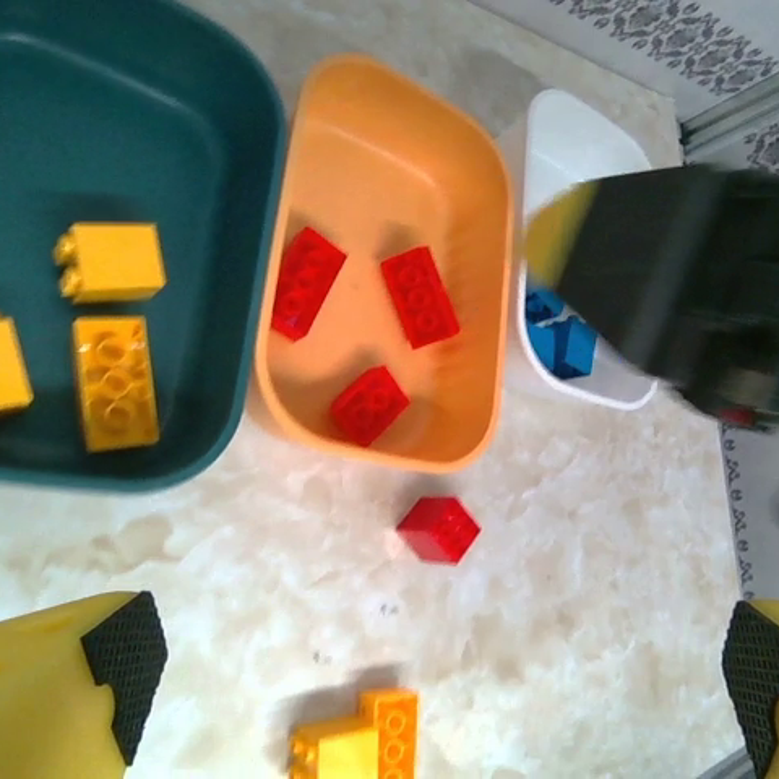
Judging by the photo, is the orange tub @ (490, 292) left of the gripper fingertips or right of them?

right

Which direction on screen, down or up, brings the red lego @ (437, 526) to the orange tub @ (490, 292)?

up

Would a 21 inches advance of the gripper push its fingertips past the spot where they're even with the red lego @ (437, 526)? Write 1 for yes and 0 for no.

1

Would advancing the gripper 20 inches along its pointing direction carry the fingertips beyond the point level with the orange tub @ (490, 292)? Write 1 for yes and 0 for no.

1

